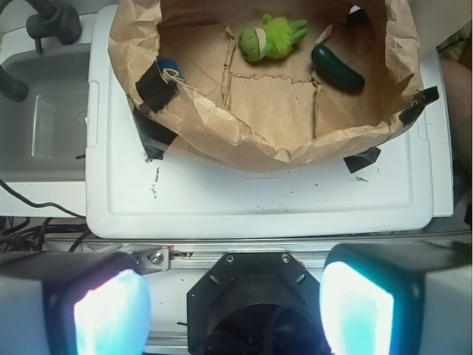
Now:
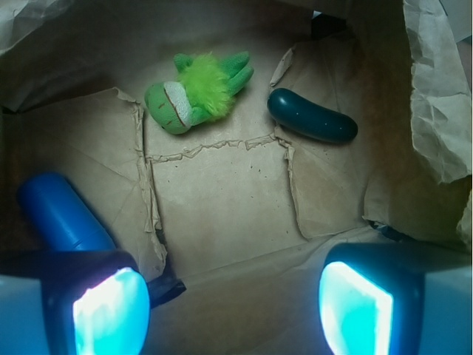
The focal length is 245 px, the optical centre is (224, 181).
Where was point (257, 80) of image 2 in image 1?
[307, 44]
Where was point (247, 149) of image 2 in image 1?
[292, 83]
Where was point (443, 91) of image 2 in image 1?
[401, 35]
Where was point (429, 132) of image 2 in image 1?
[393, 55]
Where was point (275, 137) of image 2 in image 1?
[311, 78]
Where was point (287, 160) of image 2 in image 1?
[315, 92]
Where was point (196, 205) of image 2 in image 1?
[252, 108]
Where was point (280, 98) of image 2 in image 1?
[319, 49]
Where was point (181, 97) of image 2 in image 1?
[263, 36]
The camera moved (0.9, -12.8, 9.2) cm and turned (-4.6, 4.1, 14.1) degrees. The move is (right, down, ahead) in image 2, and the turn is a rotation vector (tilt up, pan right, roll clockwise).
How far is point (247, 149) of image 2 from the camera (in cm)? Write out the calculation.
Same point in image 1: (292, 83)
Lens distortion: small
Without the rotation = (292, 83) rotated by (4.6, -4.1, -14.1) degrees = (247, 49)
Parallax in y = 49 - 149 = -100 px
Pixels from centre = 49 - 181 = -132 px
Depth = (focal length * move down - pixels from centre * move ahead) / parallax = (245 * (-12.8) - (-132) * 9.2) / (-100) = (-3136 - (-1214.4)) / (-100) = -1921.6 / (-100) = 19.2 cm
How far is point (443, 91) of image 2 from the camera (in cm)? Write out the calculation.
Same point in image 1: (401, 35)
Lens distortion: too large to triangulate
Depth ~ 8.8 cm
